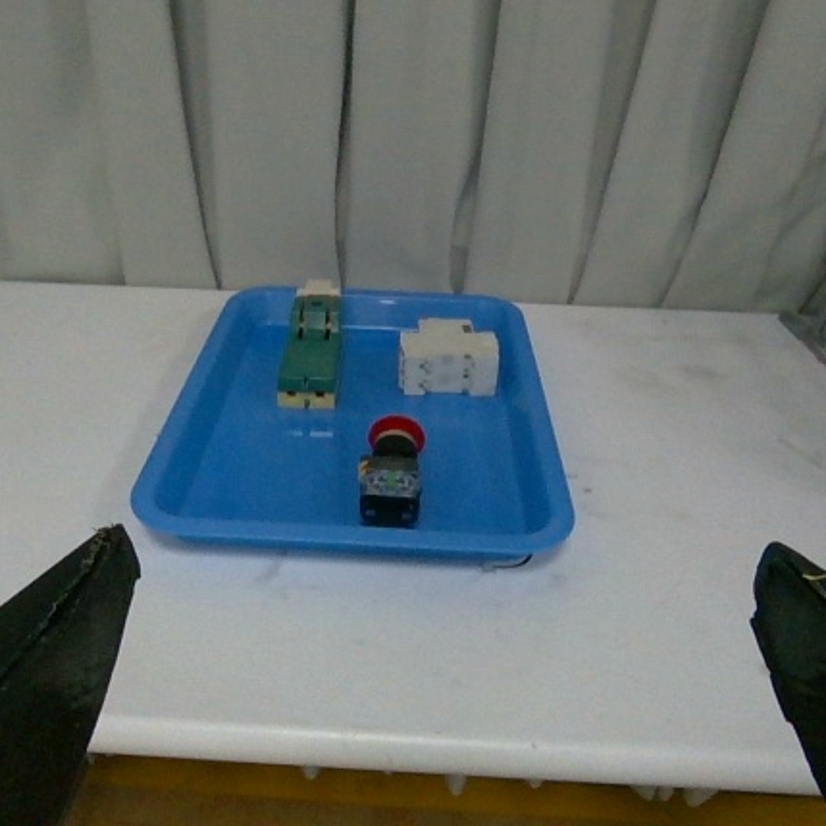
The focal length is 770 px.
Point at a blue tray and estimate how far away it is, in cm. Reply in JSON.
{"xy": [245, 470], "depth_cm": 53.0}
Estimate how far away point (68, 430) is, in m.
0.566
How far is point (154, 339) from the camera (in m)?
0.685
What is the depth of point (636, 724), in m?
0.370
